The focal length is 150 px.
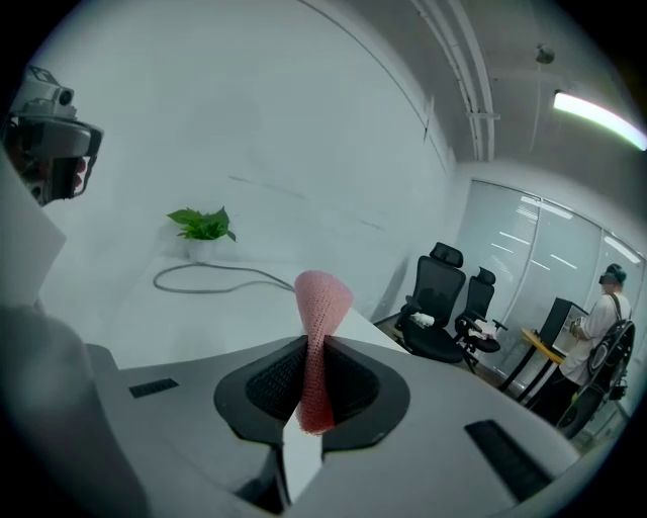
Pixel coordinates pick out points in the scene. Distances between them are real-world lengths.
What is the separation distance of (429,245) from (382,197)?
4.704 ft

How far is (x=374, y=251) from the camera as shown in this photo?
44.53 inches

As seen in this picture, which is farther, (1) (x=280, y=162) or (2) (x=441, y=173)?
(2) (x=441, y=173)

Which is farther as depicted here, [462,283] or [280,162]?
[462,283]

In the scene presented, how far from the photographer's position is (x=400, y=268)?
1557mm

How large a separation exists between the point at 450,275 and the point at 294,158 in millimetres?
1593

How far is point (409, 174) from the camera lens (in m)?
1.06

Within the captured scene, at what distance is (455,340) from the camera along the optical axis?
3.267 ft

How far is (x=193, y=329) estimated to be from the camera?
0.22 m

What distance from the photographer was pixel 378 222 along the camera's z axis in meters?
1.03

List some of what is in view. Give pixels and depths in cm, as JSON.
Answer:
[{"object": "cloth", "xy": [320, 322], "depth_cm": 10.5}]

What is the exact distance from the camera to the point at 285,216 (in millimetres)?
637

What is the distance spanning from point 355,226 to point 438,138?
156.5 cm

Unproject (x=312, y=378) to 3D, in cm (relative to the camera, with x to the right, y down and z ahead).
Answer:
(-0.6, 7.7, 8.5)

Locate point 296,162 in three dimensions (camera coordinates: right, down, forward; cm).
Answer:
(-10.8, -41.1, 57.1)

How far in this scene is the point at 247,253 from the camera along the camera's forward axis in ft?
1.95

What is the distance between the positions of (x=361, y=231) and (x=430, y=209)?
3.994ft

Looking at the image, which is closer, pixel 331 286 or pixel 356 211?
pixel 331 286
